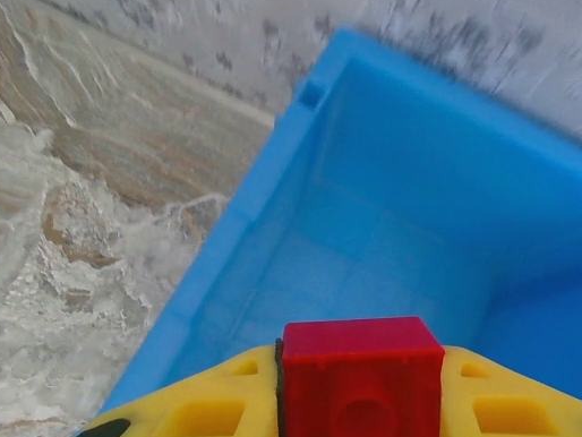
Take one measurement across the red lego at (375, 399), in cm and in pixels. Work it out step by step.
Actual size ≈ 2.5 cm
Edge pixels: (282, 399), (439, 399)
Apparent size = 439 - 282 = 157 px
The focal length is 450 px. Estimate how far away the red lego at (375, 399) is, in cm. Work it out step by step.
Depth = focal length * actual size / apparent size = 450 * 2.5 / 157 = 7.2 cm
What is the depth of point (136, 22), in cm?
27.1
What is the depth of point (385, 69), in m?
0.174
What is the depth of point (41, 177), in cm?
24.0
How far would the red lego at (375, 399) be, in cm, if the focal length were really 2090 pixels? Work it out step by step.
Depth = focal length * actual size / apparent size = 2090 * 2.5 / 157 = 33.3 cm
